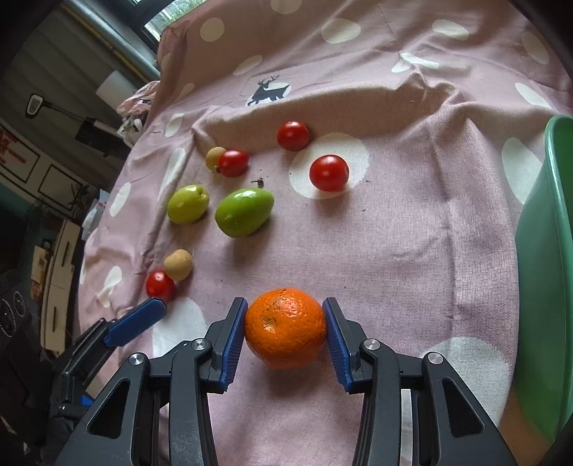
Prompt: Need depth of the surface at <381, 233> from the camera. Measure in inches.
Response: About 5.1in from the camera.

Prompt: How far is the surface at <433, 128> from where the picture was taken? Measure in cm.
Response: Its depth is about 11.2cm.

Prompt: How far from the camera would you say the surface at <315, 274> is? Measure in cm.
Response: Its depth is about 14.0cm.

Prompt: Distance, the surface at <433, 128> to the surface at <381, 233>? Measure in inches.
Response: Best guess: 3.4in.

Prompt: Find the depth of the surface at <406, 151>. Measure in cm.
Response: The camera is 13.7cm from the surface at <406, 151>.

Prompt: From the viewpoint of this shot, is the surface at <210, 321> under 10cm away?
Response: No

